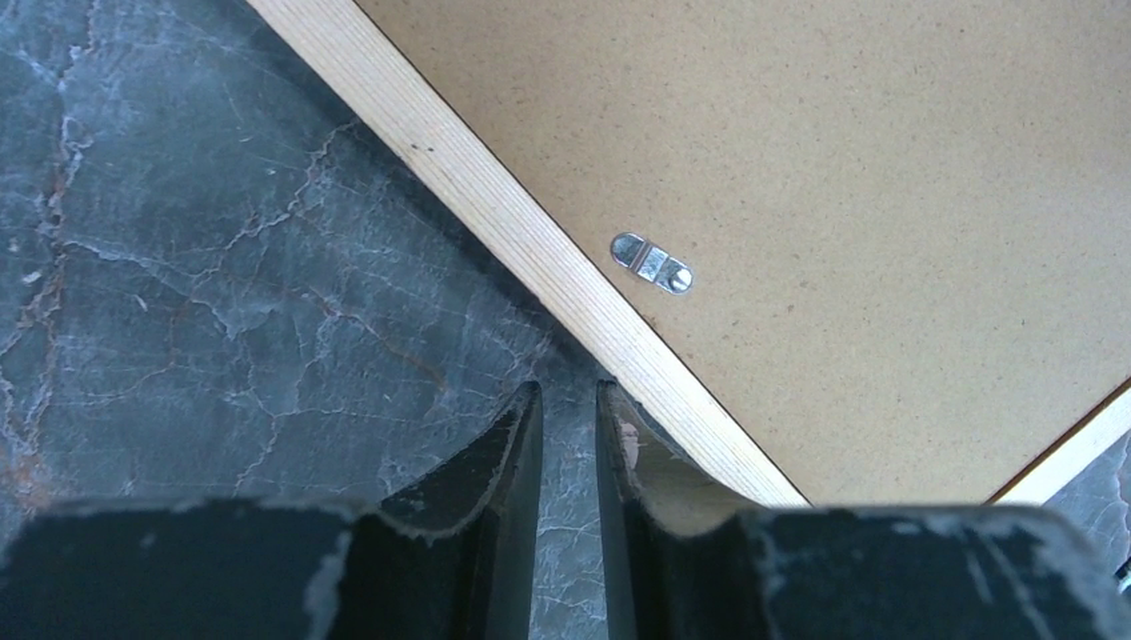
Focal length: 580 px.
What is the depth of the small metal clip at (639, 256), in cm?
16.8
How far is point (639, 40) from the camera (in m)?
0.142
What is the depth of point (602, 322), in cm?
15.6
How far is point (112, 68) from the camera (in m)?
0.121
